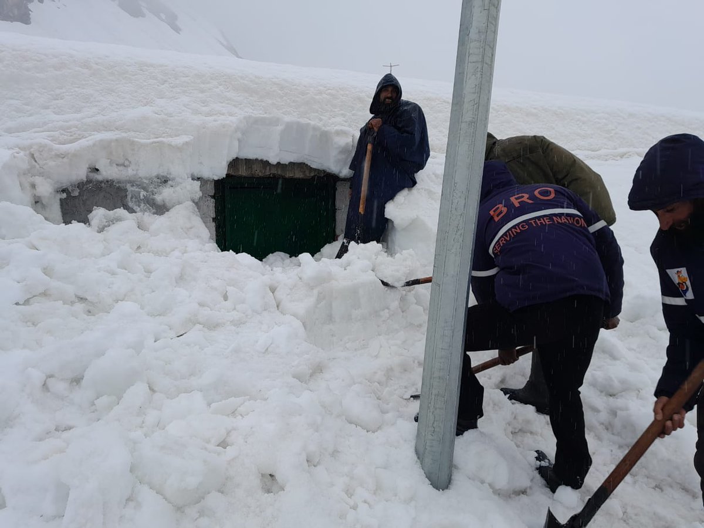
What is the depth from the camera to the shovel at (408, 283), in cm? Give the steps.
Edges: (381, 284), (432, 281)
Actual size across the view: about 36.9 cm
Size in the image = sqrt((432 - 381)^2 + (284 - 281)^2) = 51 px
Focal length: about 460 px
Distance = focal length * actual size / size in the image = 460 * 36.9 / 51 = 332.8 cm
